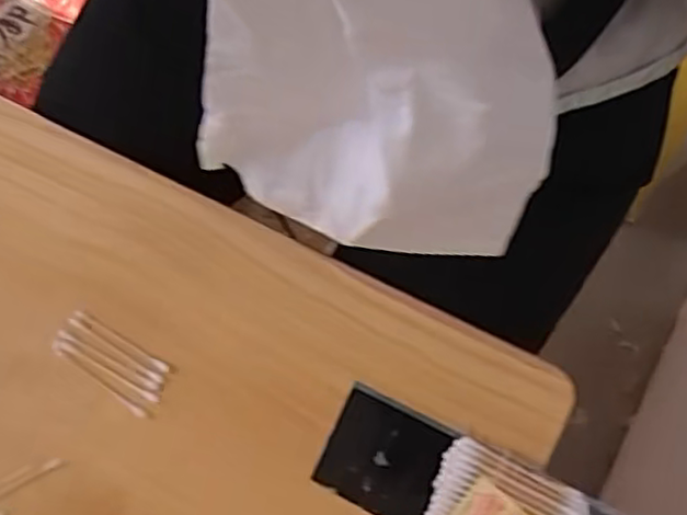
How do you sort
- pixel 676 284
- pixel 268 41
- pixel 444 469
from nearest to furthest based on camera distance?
pixel 268 41 → pixel 444 469 → pixel 676 284

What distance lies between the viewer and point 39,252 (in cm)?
49.1

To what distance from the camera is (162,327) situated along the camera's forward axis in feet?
1.475

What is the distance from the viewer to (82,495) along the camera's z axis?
0.427 metres

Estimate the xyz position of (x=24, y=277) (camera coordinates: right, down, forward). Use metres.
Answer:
(-0.205, 0.013, 0.486)

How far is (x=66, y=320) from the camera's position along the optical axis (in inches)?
18.27

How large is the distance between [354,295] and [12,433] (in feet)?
0.714

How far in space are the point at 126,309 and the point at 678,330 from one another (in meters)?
0.737

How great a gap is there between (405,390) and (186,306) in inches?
5.55

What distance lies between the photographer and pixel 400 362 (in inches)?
17.50

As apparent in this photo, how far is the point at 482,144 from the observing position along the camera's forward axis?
0.809 feet

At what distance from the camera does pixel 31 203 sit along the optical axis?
0.503 meters

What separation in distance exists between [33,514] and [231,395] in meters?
0.128

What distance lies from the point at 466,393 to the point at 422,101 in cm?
23.4

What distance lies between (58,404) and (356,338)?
181mm

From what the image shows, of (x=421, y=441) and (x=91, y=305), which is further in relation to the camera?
(x=91, y=305)

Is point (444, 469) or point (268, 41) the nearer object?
point (268, 41)

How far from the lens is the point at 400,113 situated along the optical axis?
0.246 m

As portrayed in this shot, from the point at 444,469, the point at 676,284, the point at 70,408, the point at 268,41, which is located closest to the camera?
the point at 268,41

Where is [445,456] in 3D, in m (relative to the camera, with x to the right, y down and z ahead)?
(0.056, 0.109, 0.408)

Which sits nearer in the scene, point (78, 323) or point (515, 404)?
point (515, 404)

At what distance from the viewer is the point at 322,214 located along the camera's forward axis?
1.277 feet

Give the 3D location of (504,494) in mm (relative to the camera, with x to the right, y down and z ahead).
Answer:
(85, 125, 389)
